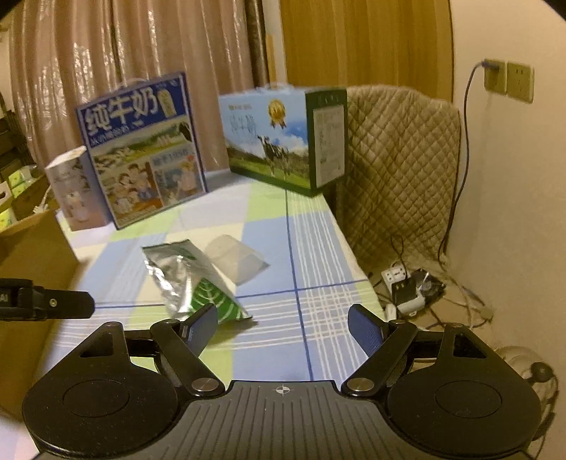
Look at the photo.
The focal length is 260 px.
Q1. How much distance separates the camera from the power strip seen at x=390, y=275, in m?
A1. ~0.653 meters

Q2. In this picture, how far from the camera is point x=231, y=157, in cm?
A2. ~62.7 centimeters

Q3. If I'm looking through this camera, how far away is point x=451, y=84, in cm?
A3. ~56.1 centimeters

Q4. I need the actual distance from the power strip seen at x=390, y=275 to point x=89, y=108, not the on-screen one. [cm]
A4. ~78.4 centimeters

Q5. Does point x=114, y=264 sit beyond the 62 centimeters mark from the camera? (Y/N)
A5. N

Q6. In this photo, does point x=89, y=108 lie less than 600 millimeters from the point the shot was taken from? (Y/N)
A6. Y

